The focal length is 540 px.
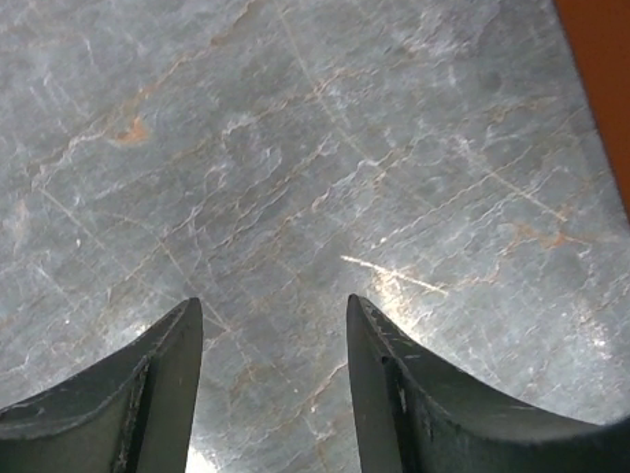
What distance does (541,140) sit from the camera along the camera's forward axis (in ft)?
1.112

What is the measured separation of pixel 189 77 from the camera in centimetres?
29.9

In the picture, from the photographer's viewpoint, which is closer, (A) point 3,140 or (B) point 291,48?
(A) point 3,140

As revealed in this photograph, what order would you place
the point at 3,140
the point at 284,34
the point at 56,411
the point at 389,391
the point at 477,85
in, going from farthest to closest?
the point at 477,85, the point at 284,34, the point at 3,140, the point at 389,391, the point at 56,411

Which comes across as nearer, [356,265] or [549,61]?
[356,265]

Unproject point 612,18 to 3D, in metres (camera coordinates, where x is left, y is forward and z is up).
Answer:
(-0.166, 0.311, 0.121)

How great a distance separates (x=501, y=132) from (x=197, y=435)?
251 mm

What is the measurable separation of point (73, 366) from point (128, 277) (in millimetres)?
55

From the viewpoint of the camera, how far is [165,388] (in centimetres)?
10.0

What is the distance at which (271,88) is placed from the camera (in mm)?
308

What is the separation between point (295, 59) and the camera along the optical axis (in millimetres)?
312

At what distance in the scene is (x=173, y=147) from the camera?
11.61 inches

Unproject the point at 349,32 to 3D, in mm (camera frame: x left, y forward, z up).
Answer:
(-20, 319, 120)

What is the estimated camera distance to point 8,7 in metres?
0.282

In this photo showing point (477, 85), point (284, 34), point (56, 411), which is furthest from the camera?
point (477, 85)

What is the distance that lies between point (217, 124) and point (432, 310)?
0.537ft

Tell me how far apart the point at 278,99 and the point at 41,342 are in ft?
0.610

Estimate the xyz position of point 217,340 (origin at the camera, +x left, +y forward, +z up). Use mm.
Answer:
(54, 293, -57)

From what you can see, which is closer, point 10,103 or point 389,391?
point 389,391

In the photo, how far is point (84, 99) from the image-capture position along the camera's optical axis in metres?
0.287

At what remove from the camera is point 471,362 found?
321 mm

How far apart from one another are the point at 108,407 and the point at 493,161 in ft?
0.982

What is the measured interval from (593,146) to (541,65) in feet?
0.197
